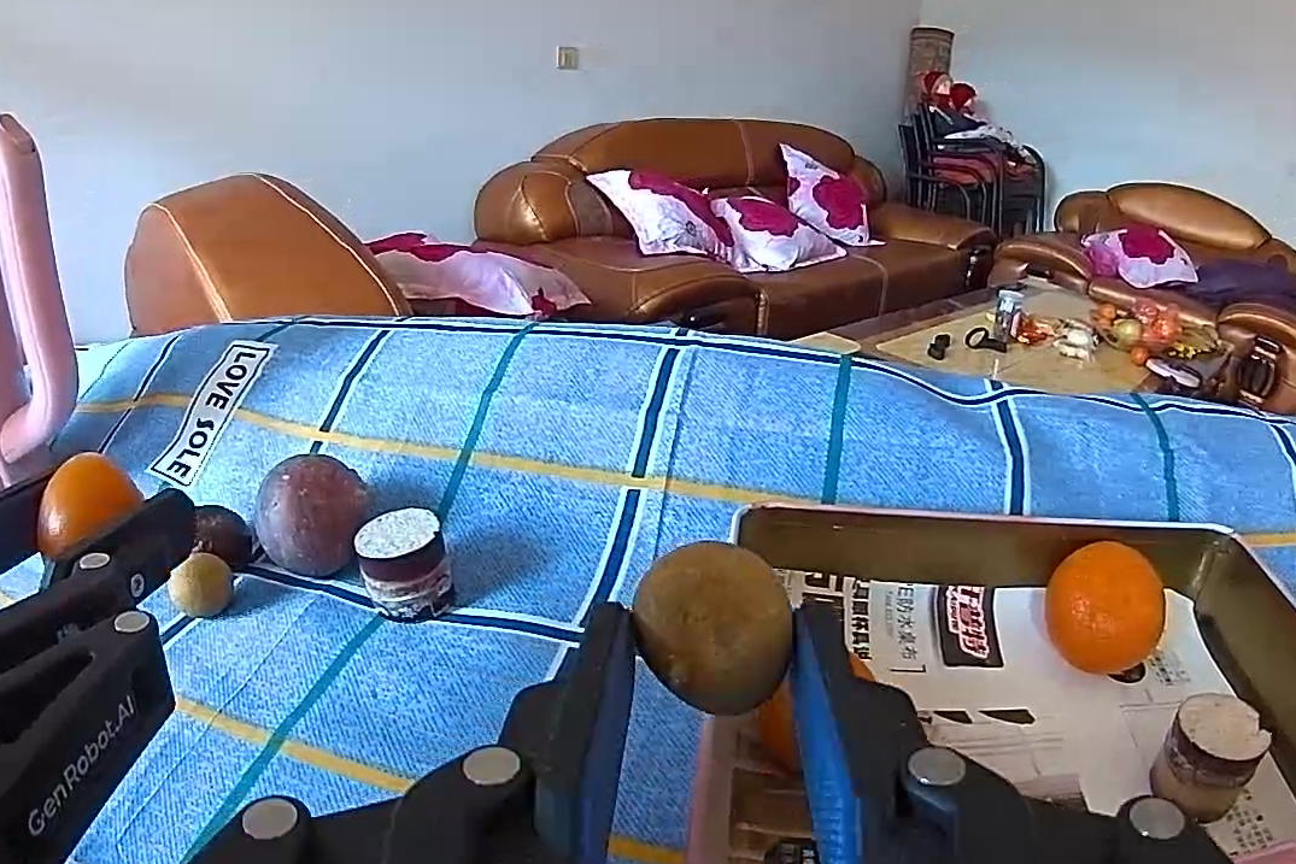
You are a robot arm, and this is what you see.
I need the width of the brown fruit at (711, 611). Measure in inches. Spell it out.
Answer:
one inch
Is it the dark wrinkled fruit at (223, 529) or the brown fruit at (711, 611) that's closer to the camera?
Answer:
the brown fruit
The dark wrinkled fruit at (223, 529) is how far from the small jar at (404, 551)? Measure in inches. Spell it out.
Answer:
four inches
